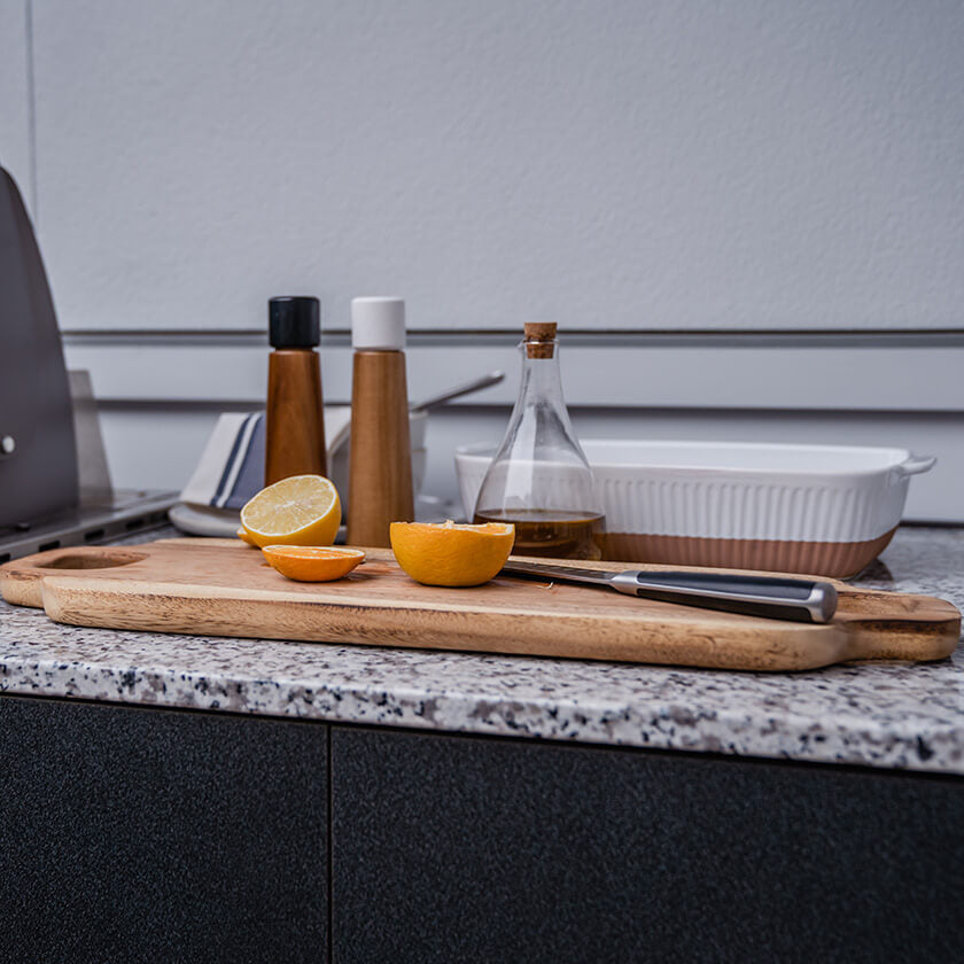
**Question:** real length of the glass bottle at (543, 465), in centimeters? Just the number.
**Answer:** 16.0

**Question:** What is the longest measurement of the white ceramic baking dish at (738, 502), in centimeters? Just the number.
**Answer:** 30.6

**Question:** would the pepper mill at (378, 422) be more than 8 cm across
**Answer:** No.

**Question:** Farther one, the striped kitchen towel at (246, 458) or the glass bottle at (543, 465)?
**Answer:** striped kitchen towel

